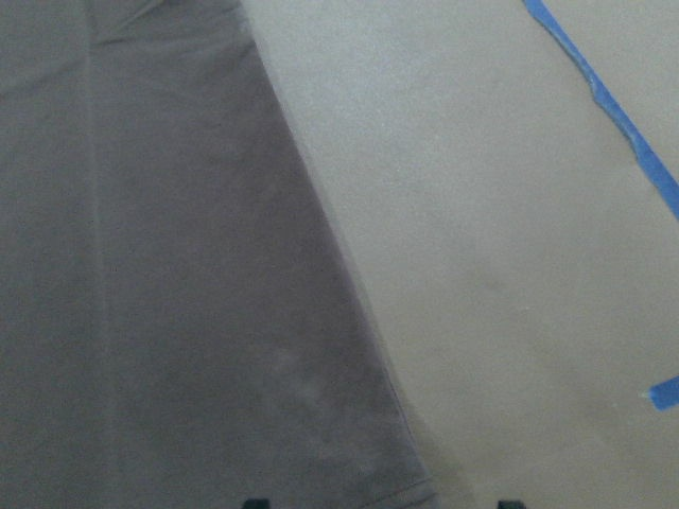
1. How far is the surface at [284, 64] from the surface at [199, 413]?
around 0.205m
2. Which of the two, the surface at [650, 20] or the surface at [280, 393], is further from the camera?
the surface at [650, 20]
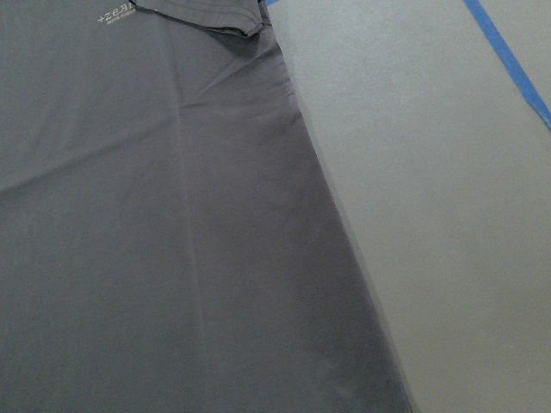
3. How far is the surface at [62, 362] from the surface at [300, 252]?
around 0.222m
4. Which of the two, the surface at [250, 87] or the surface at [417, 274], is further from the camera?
the surface at [250, 87]
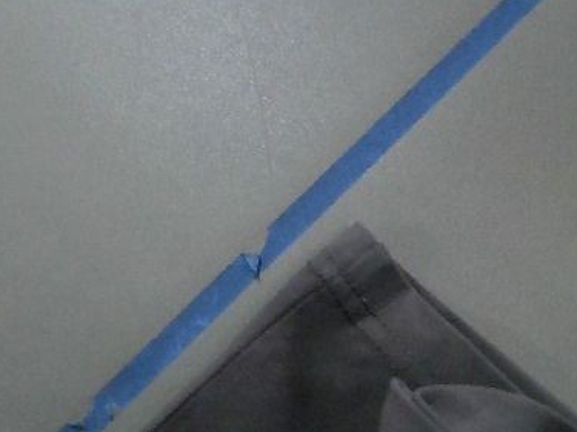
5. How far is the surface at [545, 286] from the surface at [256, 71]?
around 0.123m
